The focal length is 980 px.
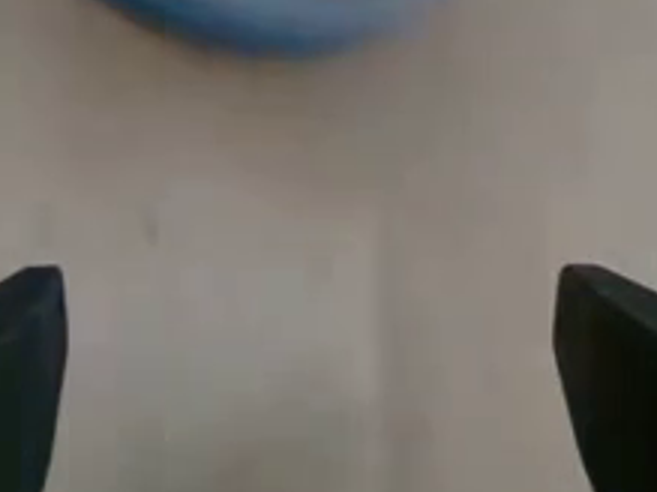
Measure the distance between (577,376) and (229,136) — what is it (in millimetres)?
56

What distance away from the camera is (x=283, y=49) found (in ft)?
0.460

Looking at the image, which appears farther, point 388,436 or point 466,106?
point 466,106

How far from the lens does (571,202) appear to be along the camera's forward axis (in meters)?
0.157

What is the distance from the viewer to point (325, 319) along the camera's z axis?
0.439 ft

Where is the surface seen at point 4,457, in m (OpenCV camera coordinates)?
(-0.029, 0.019, 0.085)

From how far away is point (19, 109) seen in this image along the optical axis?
12.3cm

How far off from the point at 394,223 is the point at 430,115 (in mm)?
19

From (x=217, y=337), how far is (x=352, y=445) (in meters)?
0.023

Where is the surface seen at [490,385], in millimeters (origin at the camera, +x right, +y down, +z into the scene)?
(22, 19, 142)

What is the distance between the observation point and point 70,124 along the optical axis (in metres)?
0.126

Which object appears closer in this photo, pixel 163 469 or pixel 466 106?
pixel 163 469

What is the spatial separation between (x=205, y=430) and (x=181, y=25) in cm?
5.5

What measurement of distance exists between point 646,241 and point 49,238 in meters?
0.094

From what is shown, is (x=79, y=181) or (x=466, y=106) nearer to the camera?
(x=79, y=181)

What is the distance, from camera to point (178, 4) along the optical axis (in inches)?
5.05

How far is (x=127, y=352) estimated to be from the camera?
0.397 feet

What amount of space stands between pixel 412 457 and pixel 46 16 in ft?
0.253

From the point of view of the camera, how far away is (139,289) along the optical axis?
0.124 meters

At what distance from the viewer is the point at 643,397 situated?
9.4cm

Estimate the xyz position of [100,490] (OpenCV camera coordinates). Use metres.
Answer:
(-0.027, 0.029, 0.115)
